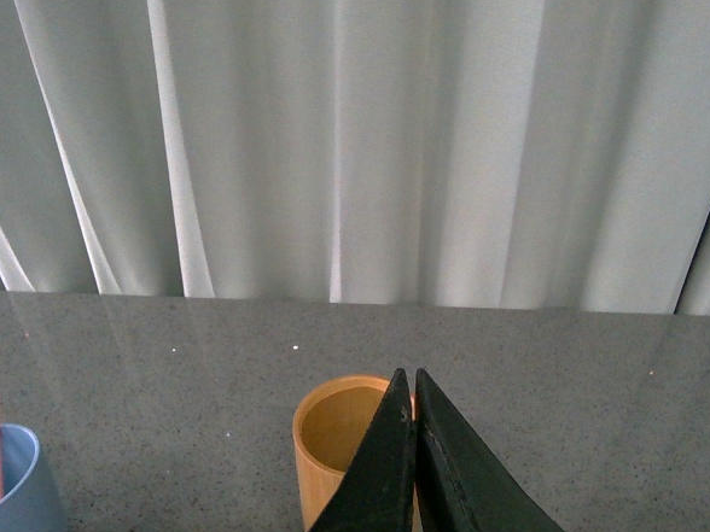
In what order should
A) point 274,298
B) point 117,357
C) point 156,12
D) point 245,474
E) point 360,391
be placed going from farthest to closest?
point 274,298
point 117,357
point 156,12
point 245,474
point 360,391

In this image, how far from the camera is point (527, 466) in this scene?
41.8 cm

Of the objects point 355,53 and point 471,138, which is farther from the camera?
point 471,138

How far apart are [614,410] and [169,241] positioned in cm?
57.5

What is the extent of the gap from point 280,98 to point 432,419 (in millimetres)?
526

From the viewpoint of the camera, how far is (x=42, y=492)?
306 mm

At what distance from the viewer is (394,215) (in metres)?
0.59

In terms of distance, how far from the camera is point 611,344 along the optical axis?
575 mm

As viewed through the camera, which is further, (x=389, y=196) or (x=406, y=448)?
(x=389, y=196)

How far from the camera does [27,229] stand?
2.090 ft

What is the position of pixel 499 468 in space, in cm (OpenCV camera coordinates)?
(2.1, 3.0, 7.0)

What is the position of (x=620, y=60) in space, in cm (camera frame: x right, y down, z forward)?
(27.8, -21.6, 50.2)

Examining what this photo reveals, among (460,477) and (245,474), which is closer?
(460,477)

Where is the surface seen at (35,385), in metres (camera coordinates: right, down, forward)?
(-0.351, 0.131, 0.522)

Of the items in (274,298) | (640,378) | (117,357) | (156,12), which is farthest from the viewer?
(274,298)

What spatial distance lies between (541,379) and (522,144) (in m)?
0.26

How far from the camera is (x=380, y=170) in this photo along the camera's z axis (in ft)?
1.84

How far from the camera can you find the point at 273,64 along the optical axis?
529mm

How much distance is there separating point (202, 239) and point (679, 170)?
0.57 m

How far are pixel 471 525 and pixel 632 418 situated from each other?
499mm

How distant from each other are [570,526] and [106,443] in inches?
16.22

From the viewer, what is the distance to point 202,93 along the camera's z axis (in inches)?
20.35

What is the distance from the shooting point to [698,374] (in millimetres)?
524
